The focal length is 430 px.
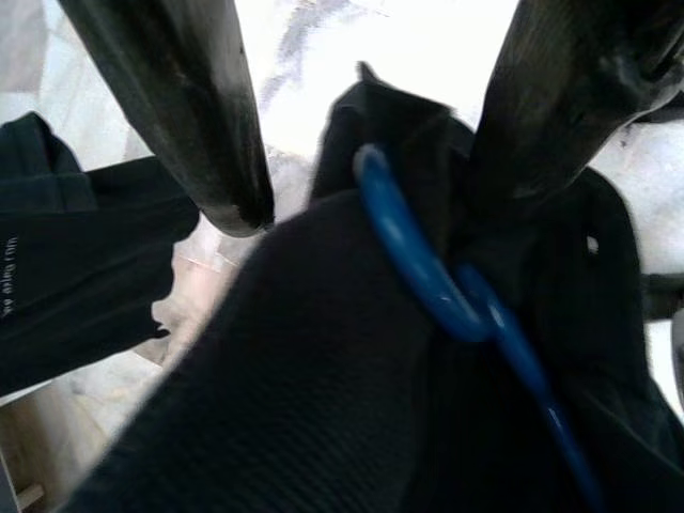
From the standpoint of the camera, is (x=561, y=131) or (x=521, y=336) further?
(x=521, y=336)

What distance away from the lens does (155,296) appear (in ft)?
2.144

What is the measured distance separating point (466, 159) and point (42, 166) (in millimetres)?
393

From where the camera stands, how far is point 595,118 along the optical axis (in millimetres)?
59

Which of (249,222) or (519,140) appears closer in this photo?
(519,140)

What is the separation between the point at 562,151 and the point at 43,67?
1.187m

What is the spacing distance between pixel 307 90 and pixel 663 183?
57.1 centimetres

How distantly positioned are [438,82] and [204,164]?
2.269 ft

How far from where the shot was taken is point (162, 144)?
0.064 m

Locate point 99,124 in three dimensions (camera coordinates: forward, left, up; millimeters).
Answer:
(910, 526, 299)

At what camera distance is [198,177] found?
0.228 feet

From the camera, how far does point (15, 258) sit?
16.69 inches

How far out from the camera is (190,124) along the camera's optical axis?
0.198 ft

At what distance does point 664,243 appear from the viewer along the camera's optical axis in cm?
58.4

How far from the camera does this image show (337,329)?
60 millimetres

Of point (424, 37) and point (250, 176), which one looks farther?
point (424, 37)

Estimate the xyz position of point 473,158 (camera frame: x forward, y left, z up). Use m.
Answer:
(0.080, -0.025, 0.020)

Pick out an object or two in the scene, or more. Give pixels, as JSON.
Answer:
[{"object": "blue hanger", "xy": [428, 278]}]
